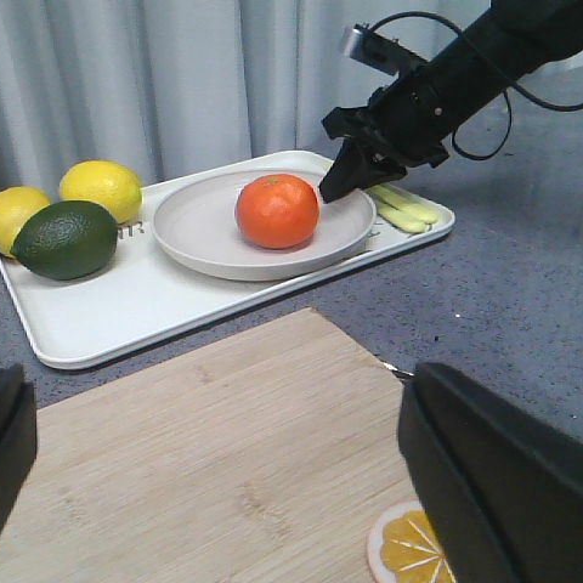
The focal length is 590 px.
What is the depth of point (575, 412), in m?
0.332
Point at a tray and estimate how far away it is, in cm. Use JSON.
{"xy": [86, 322], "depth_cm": 45.0}
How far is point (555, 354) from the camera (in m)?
0.376
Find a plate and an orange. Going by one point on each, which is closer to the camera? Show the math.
Plate: at (194, 225), depth ≈ 58.7 cm
Orange: at (278, 209), depth ≈ 48.2 cm
Compare the depths: 48.2 < 58.7
Closer: orange
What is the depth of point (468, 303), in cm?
43.3
